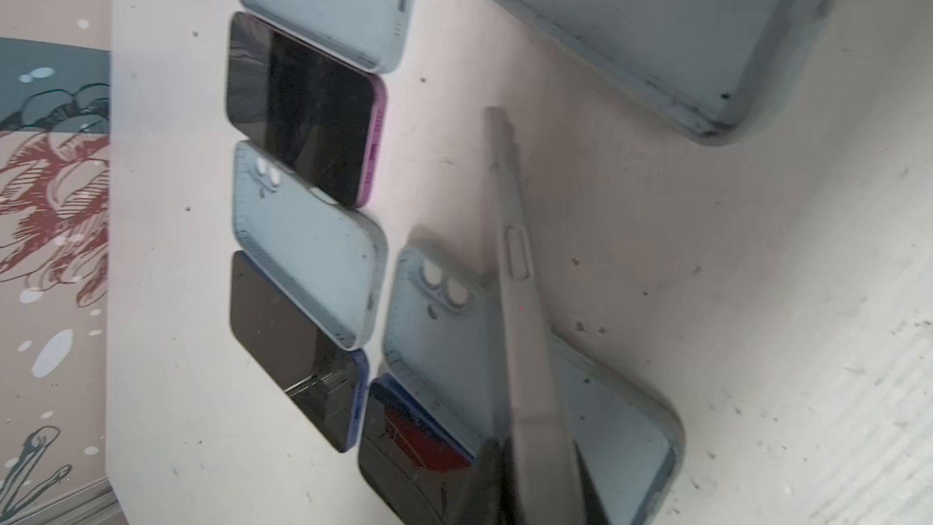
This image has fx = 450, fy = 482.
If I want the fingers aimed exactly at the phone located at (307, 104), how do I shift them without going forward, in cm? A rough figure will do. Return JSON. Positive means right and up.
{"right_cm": -12, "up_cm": 2}
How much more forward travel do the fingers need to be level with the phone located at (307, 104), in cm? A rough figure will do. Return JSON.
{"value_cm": 20}
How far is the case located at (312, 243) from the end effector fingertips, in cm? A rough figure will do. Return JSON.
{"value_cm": 23}
